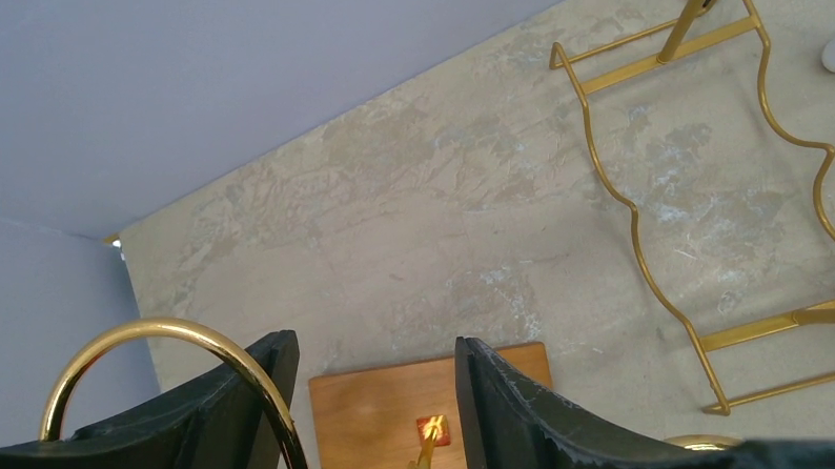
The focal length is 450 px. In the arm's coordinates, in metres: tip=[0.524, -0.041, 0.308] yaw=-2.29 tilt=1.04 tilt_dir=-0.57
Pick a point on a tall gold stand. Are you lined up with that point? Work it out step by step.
Tall gold stand: at (629, 70)
Spot straight below the gripper: (457, 333)
Offset right in the picture: about 0.153 m
Offset up in the picture: about 0.219 m
Picture right, in the arm's axes = (cos(yaw), sin(yaw)) = (cos(-2.29), sin(-2.29)) = (-0.659, -0.752)
Picture up, in the arm's axes = (-sin(yaw), cos(yaw)) = (0.752, -0.659)
Move = offset right * picture right + offset up * picture up = 0.153 * (-0.659, -0.752) + 0.219 * (0.752, -0.659) = (0.064, -0.259) m
New position = tip + move = (0.524, -0.041) + (0.064, -0.259) = (0.588, -0.300) m
Length of the move = sqrt(0.064^2 + (-0.259)^2) = 0.267 m
Lined up (within 0.02 m)? 0.267 >= 0.02, so no
